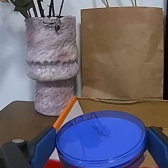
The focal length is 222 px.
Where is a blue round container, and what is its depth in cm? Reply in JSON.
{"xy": [101, 138], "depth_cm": 14.2}
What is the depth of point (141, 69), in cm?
51.9
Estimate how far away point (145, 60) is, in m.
0.516
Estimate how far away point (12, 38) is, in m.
0.618
